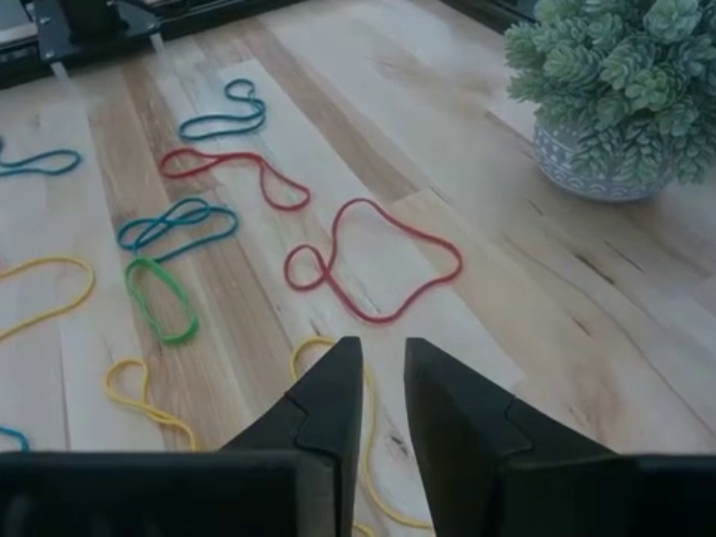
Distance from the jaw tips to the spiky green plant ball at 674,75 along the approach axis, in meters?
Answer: approx. 0.14 m
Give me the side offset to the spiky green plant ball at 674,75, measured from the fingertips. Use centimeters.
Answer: 15 cm to the right
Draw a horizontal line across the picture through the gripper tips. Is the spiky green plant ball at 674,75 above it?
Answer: yes
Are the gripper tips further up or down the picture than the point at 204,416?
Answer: up
